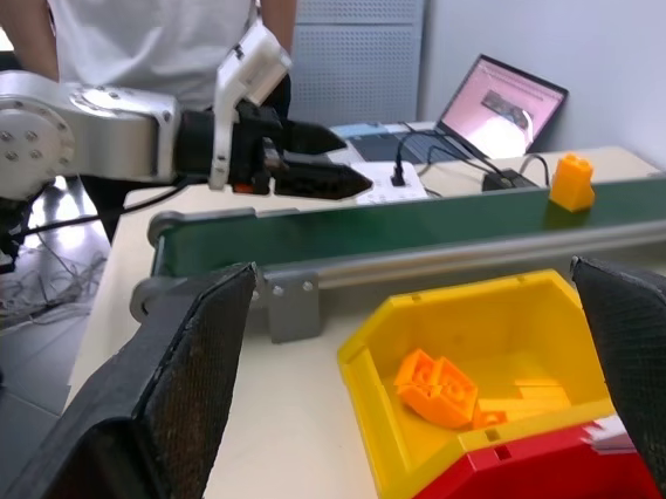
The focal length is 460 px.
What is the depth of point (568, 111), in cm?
92.8
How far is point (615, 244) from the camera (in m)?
0.443
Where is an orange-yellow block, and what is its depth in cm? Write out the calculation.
Position in the image: (574, 192)
Edges: (567, 209), (583, 159)
Span in pixels = sqrt((583 - 567)**2 + (209 - 159)**2) = 52 px
Real span ~ 5.1 cm
Distance from the camera = focal length * real span / span in pixels = 460 * 5.1 / 52 = 45.1 cm
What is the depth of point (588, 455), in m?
0.236
